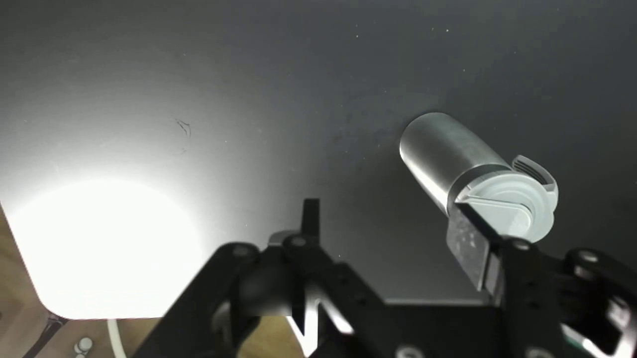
Checking: how far is the point at 187,306 from the flask at pixel 448,149? Tell me briefly.
It comes to 14.9 in.

I want to know how far the flask at pixel 448,149 is from the camera. Tell me briefly.
16.4 in from the camera.

What's the z-distance of the point at 16,239 from the camera? Tell me briefly.
About 24.5 in.

Which has the larger depth value, the point at 187,306 or the point at 155,251? Tell me briefly.
My answer is the point at 155,251.

What depth would a depth sensor at the camera report for the point at 136,138? Tell me briefly.
Roughly 21.8 in.

does the point at 305,45 sit further than 9 in away from the lens
Return a boolean.
True

